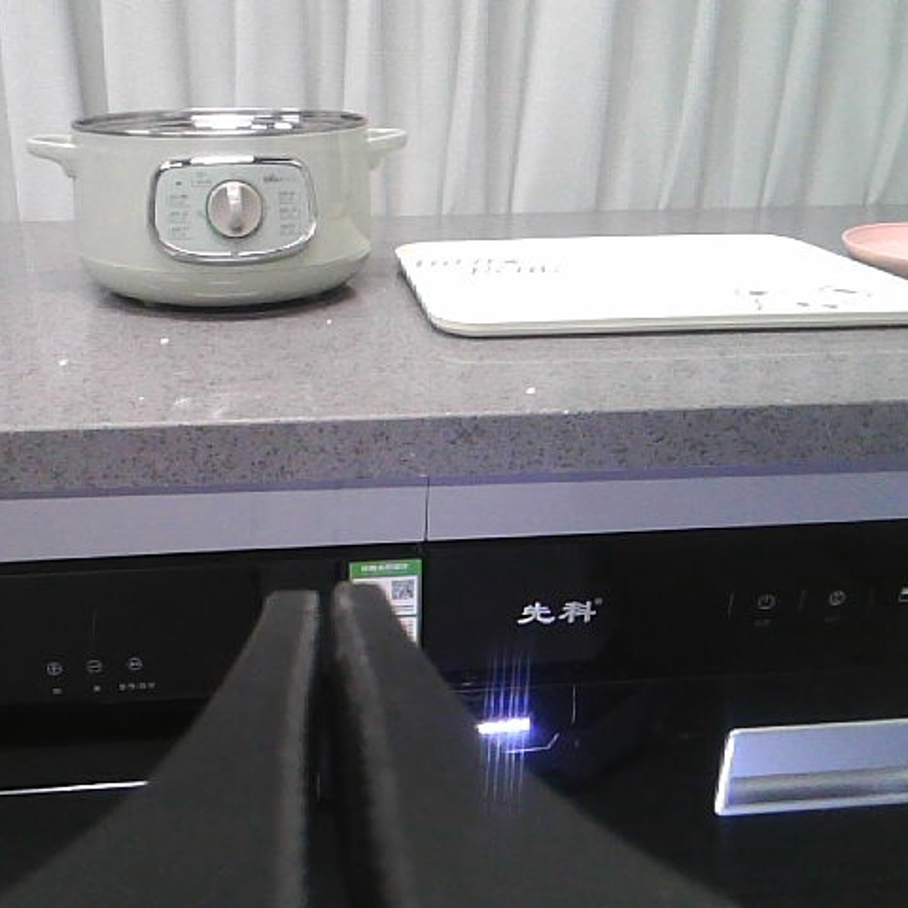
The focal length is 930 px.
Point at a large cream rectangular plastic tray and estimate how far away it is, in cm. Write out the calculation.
Position in the image: (574, 284)
Edges: (412, 289), (898, 277)
Size in the image = √((898 - 412)² + (289 - 277)²) = 486 px
Actual size ≈ 37.8 cm
Distance from the camera = focal length · actual size / size in the image = 930 · 37.8 / 486 = 72.3 cm
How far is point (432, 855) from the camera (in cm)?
6.3
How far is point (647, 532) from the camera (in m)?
0.580
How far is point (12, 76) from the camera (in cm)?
104.4
